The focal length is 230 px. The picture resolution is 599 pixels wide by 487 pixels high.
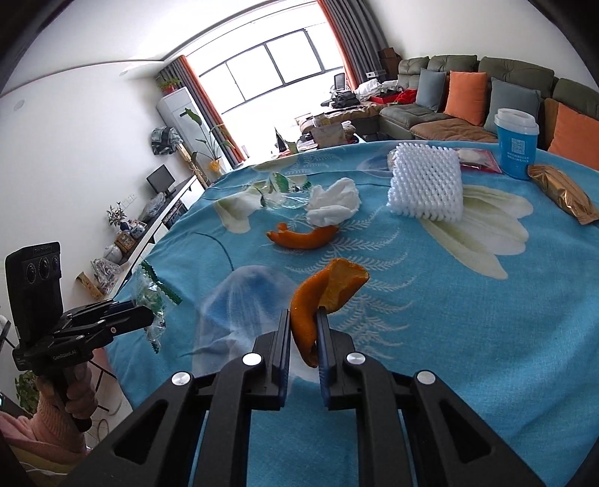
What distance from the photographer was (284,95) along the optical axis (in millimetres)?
4004

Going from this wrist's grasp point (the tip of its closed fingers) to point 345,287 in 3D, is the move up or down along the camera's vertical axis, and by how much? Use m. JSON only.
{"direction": "up", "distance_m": 0.021}

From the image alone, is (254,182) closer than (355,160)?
No

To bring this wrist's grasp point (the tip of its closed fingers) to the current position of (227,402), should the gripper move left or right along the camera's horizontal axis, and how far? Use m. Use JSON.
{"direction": "left", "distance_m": 0.023}

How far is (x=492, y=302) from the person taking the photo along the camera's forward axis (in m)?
0.108

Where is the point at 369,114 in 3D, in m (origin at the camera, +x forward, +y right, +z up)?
(1.898, 0.682, 1.449)

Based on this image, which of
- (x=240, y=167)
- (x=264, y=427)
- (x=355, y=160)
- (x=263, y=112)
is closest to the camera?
(x=264, y=427)

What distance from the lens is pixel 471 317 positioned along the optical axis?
110mm

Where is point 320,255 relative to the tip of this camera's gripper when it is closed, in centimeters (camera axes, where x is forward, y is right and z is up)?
(7.1, 1.5, 4.0)

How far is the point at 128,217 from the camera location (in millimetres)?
1887

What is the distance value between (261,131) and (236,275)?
16.521ft

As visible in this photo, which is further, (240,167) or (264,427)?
(240,167)

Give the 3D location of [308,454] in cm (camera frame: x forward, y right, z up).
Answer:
(9.1, 0.4, -10.5)

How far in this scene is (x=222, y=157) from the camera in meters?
3.227

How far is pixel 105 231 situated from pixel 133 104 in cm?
200.8

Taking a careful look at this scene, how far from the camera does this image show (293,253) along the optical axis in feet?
0.708

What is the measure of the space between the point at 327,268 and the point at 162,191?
2.957 meters

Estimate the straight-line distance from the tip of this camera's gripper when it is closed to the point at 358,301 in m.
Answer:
0.046

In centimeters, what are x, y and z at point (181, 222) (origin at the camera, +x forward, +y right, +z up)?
(39.2, -22.8, 7.1)

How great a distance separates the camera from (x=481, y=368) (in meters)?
0.087

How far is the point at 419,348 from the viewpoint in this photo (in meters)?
0.113

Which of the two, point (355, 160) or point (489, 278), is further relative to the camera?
point (355, 160)

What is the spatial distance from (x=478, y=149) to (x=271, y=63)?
521.8 cm

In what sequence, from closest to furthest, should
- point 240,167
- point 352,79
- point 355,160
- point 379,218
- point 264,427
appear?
1. point 264,427
2. point 379,218
3. point 355,160
4. point 352,79
5. point 240,167

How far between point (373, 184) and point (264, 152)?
387.8cm

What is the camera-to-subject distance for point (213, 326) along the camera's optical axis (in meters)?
0.183

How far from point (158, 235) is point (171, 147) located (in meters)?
1.557
